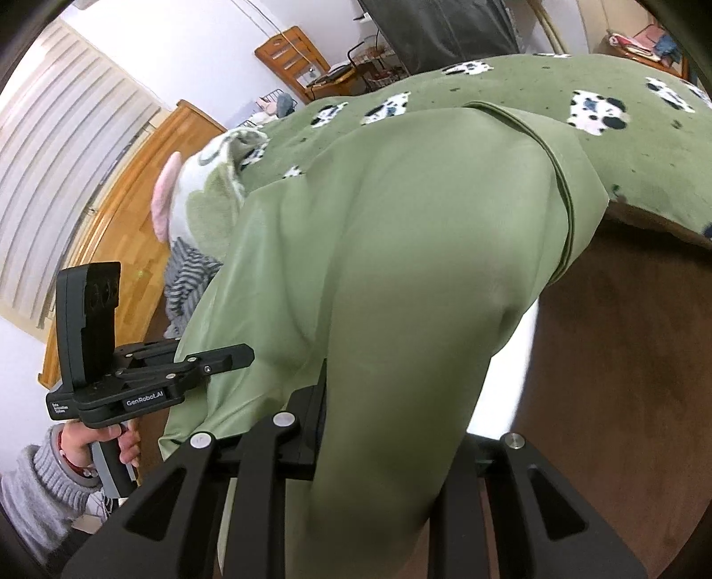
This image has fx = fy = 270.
is the spot at <171, 116> closer than 620 mm to the camera
A. Yes B. No
-> B
how far apart the spot at <122, 224> and the spot at <273, 379>
A. 252 mm B. 544 mm C. 1174 mm
-> C
For this photo, is the spot at <508, 451> or the spot at <210, 88> closer to the camera?
A. the spot at <210, 88> B. the spot at <508, 451>
-> B
How far is the spot at <122, 224> from where the picture was taken?
A. 1450 mm B. 820 mm
-> B
Where along the depth axis is the spot at <507, 461>, counting from the camera?
A. 39 mm B. 25 mm C. 59 mm D. 17 mm
-> C
Give me the range from the camera to the spot at <273, 379>.
A. 105 mm B. 182 mm
-> B
Please verify whether the lens is less than 260 mm from the spot at <273, 360>.
A. Yes B. No
-> A
